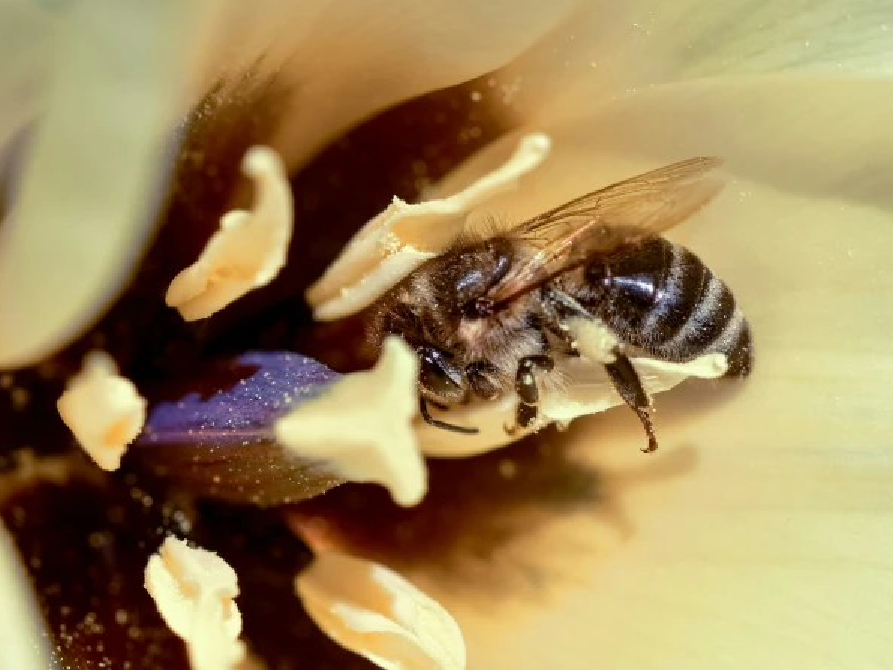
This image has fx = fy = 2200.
Estimate the camera's range to the bee @ x=565, y=299.
About 71 millimetres
